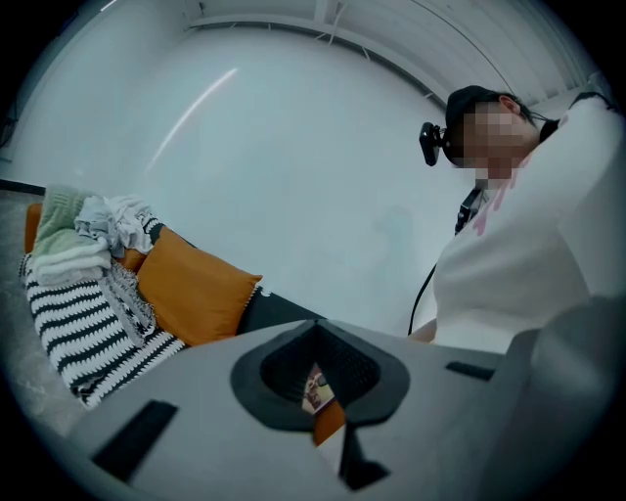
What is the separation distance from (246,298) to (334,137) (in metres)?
0.92

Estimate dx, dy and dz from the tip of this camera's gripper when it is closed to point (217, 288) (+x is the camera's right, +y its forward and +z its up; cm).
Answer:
(-36.0, 36.4, -8.5)

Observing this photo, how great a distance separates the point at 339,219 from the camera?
730 millimetres

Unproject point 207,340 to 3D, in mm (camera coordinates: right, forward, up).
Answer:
(-381, 413, -323)

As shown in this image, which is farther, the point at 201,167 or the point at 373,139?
the point at 373,139

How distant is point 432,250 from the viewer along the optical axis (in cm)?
81.9

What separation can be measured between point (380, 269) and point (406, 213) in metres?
0.37

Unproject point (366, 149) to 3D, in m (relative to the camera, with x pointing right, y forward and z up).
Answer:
(0.302, 0.729, 0.585)

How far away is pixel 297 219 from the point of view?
70.3 centimetres

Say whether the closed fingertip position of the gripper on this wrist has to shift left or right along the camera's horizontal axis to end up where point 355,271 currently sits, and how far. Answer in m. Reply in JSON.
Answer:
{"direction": "right", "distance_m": 0.210}

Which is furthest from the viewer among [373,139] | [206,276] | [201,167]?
[373,139]

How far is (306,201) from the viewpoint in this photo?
70.4cm

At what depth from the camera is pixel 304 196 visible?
0.70 meters

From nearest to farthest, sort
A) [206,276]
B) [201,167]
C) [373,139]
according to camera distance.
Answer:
[206,276]
[201,167]
[373,139]

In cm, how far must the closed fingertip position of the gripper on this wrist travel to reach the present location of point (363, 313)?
77.8

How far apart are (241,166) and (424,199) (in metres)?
1.10

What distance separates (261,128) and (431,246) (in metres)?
1.25

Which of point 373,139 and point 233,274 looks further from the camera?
point 373,139

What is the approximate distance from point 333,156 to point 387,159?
346 mm

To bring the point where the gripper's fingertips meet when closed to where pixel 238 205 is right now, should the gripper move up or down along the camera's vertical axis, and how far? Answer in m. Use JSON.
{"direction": "up", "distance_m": 0.270}

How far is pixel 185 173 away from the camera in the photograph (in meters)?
0.60

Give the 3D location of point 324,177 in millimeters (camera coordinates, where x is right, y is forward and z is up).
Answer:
(52, 709, 373)

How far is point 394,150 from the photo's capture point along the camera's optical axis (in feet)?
2.46

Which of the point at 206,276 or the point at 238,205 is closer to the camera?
the point at 206,276

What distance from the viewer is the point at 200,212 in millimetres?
629

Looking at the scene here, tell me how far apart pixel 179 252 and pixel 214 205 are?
0.29 meters

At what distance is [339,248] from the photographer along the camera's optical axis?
73.7 cm
